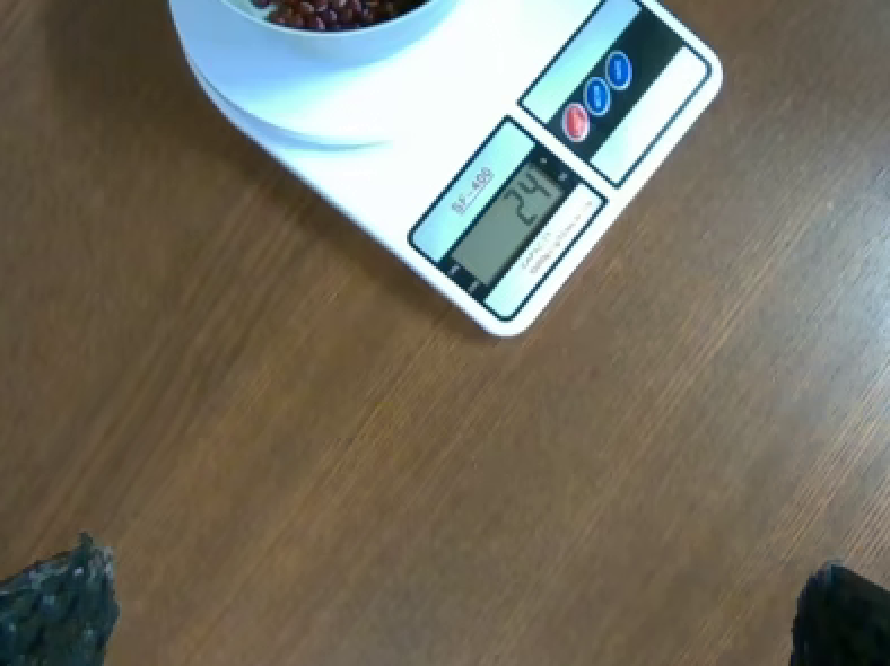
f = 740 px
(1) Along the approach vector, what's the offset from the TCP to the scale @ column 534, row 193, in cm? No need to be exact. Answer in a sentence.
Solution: The forward offset of the scale @ column 534, row 193 from the gripper's fingertips along the approach axis is 23 centimeters.
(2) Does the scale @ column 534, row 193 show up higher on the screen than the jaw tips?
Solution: Yes.
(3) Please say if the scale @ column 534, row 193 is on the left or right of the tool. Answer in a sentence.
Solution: Horizontally, the scale @ column 534, row 193 is offset from the gripper to the right.
